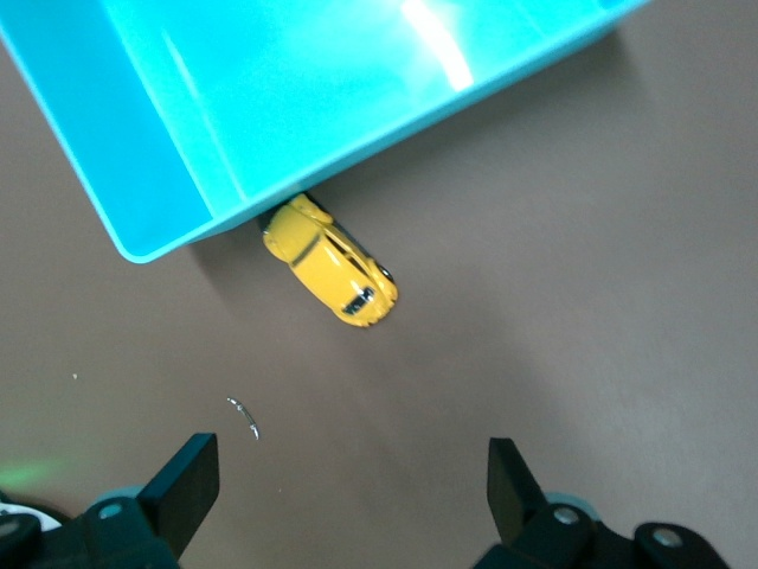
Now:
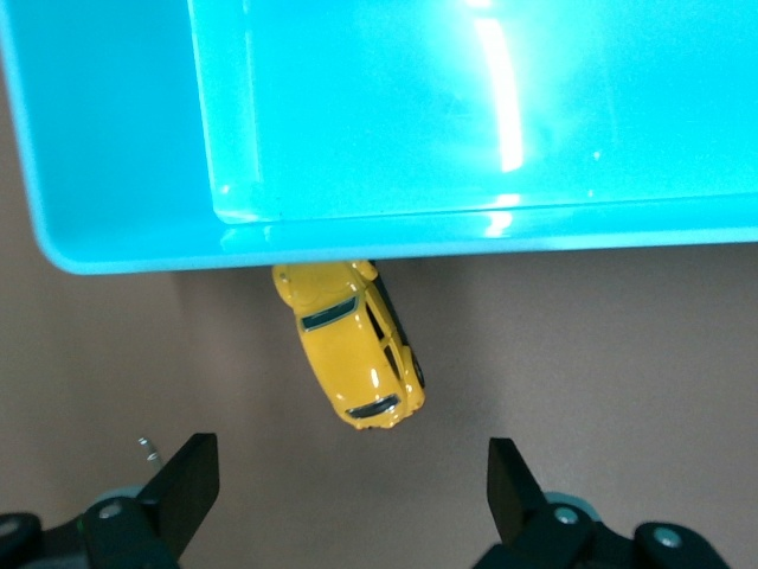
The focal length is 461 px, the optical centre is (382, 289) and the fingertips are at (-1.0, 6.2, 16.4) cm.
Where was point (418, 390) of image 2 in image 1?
[389, 284]
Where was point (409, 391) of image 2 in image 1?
[381, 285]
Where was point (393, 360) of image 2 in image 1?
[359, 266]
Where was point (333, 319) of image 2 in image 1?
[309, 252]
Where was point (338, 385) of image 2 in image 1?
[330, 296]
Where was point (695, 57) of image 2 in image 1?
out of view
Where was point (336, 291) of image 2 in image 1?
[306, 235]
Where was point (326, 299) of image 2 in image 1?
[301, 243]
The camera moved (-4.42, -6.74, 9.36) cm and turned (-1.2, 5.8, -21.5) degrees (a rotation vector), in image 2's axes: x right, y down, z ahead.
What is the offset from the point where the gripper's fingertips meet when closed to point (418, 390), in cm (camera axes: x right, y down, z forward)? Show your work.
Match in image 1: (389, 284)
Lens distortion: small
With the camera's turn undone = (389, 284) rotated by (1.2, -5.8, 21.5) degrees = (346, 269)
Shift in y = 269 - 390 = -121 px
Pixels from centre = 269 - 289 = -20 px
Depth = (focal length * move down - pixels from centre * move ahead) / shift = (461 * (-6.74) - (-20) * 9.36) / (-121) = (-3107.14 - (-187.2)) / (-121) = -2919.94 / (-121) = 24.1 cm
Right of the camera = (x - centre x) * depth / focal length = (418 - 382) * 24.1 / 461 = 1.9 cm
Down from the camera = (y - centre y) * depth / focal length = (390 - 289) * 24.1 / 461 = 5.3 cm
Offset = (right, down, depth) - fingertips = (1.9, 5.3, 24.1) - (-1.0, 6.2, 16.4) = (2.9, -0.9, 7.7) cm
Between the fingers? no
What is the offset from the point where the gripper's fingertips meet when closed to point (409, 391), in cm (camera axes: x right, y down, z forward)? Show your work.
Match in image 1: (381, 285)
Lens distortion: small
With the camera's turn undone = (381, 285) rotated by (1.2, -5.8, 21.5) degrees = (339, 267)
Shift in y = 267 - 391 = -124 px
Pixels from centre = 267 - 289 = -22 px
Depth = (focal length * move down - pixels from centre * move ahead) / shift = (461 * (-6.74) - (-22) * 9.36) / (-124) = (-3107.14 - (-205.92)) / (-124) = -2901.22 / (-124) = 23.4 cm
Right of the camera = (x - centre x) * depth / focal length = (409 - 382) * 23.4 / 461 = 1.4 cm
Down from the camera = (y - centre y) * depth / focal length = (391 - 289) * 23.4 / 461 = 5.2 cm
Offset = (right, down, depth) - fingertips = (1.4, 5.2, 23.4) - (-1.0, 6.2, 16.4) = (2.4, -1.0, 7.0) cm
Between the fingers? no
